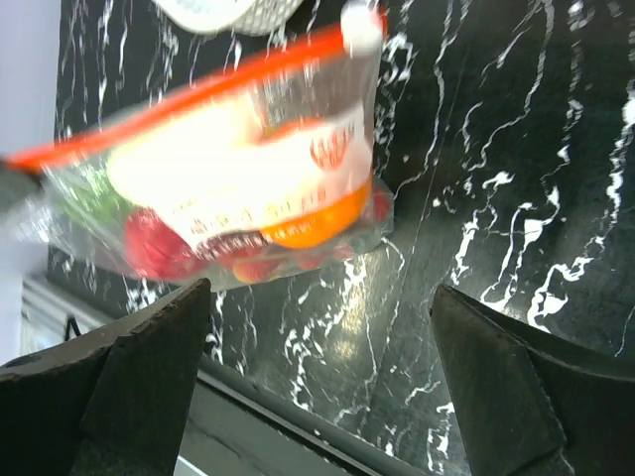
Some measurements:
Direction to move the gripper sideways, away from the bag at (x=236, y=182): right.
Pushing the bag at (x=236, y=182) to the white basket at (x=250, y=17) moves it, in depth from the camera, farther
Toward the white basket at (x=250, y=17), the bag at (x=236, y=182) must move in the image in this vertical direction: up.
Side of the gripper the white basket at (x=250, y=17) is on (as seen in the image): left
